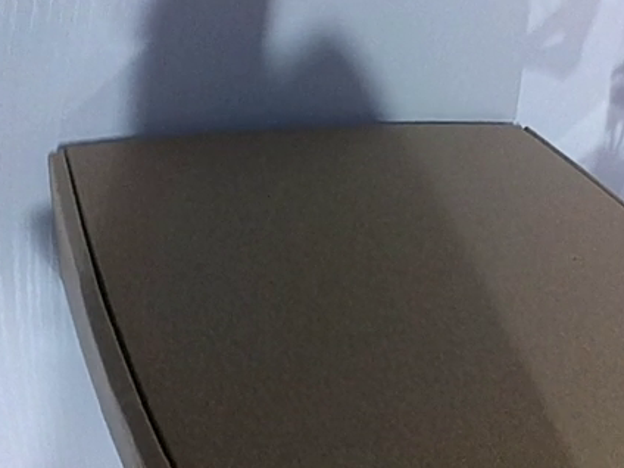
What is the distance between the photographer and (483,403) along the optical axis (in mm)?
114

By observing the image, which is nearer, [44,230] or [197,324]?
[197,324]

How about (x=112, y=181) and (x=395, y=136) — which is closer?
(x=112, y=181)

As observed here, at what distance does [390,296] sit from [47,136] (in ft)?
0.402

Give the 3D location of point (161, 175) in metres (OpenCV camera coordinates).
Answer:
(-0.049, -0.019, 0.160)

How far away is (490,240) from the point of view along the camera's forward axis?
0.171 meters

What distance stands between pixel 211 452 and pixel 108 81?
0.405 feet

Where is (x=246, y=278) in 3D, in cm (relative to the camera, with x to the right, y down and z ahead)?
(-1.7, 1.2, 13.1)

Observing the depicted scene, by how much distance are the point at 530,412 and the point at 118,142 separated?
0.514 feet

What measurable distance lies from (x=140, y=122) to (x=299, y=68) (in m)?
0.066

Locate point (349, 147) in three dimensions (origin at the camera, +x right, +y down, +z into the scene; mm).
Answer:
(15, -35, 204)

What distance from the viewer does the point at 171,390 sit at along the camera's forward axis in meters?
0.100

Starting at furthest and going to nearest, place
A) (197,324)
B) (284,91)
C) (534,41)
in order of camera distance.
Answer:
1. (534,41)
2. (284,91)
3. (197,324)

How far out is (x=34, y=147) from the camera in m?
0.151

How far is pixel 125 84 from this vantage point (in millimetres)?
159

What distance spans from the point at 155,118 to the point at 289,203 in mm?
59

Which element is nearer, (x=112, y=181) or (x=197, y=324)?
(x=197, y=324)

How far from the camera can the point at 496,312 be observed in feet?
0.462

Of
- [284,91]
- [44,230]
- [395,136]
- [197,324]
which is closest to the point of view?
[197,324]

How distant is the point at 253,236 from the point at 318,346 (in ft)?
0.137

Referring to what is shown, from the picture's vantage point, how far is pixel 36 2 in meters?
0.128

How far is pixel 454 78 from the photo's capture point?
0.246 meters

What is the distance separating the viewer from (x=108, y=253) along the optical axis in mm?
128
